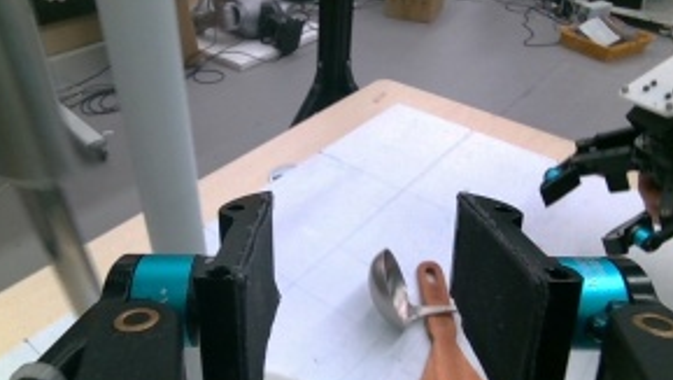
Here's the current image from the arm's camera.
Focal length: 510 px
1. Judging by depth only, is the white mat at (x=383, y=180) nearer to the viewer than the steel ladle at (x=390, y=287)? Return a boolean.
False
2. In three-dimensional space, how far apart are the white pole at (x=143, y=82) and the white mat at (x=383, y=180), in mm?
About 510 millimetres, straight-line.
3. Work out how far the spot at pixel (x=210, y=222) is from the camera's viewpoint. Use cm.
Its depth is about 56.0 centimetres.
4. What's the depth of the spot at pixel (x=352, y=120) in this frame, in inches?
That's 30.7 inches.
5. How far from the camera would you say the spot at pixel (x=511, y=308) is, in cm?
The depth is 8.2 centimetres.
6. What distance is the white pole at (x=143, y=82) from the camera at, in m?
Around 0.135 metres.
